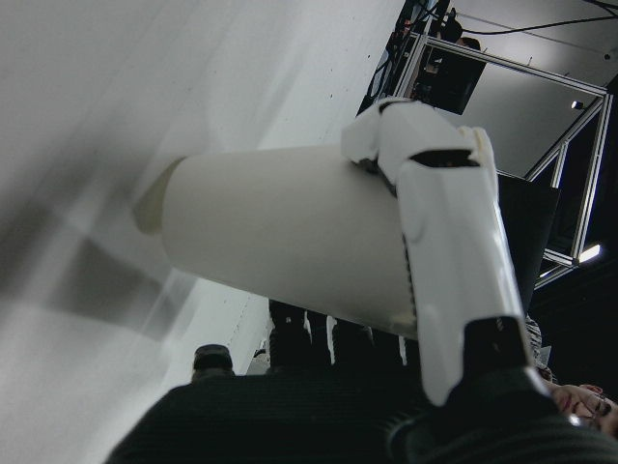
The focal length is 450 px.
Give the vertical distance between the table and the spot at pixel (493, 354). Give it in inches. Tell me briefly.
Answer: It's 4.6 inches up.
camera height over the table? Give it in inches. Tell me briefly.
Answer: It's 3.6 inches up.
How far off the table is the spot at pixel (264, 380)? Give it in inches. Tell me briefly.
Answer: Its height is 3.1 inches.
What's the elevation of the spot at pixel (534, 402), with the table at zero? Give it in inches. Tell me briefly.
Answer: It's 4.9 inches up.
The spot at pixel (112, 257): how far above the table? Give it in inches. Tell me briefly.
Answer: Its height is 0.0 inches.
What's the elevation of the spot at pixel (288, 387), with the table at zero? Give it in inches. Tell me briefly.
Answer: It's 3.4 inches up.
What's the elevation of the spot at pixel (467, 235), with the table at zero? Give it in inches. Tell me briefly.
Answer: Its height is 4.2 inches.
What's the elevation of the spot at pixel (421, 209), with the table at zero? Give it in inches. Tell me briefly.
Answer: Its height is 3.8 inches.
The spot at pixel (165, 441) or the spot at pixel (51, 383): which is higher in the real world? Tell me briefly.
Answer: It's the spot at pixel (165, 441).
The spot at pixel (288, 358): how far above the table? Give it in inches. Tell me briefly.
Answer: Its height is 2.9 inches.
